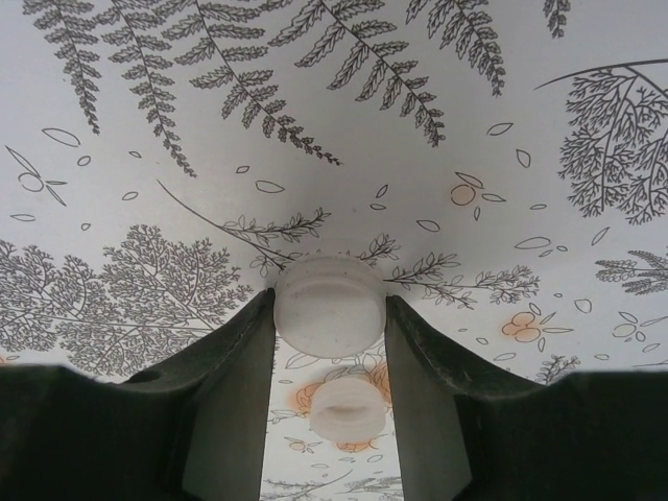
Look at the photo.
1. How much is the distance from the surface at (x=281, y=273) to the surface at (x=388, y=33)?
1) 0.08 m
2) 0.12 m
1
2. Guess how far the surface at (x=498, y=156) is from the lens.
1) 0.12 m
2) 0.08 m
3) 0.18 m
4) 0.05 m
1
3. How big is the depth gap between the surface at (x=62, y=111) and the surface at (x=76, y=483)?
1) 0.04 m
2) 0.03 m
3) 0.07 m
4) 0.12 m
3
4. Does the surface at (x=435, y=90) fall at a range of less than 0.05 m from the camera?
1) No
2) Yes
1
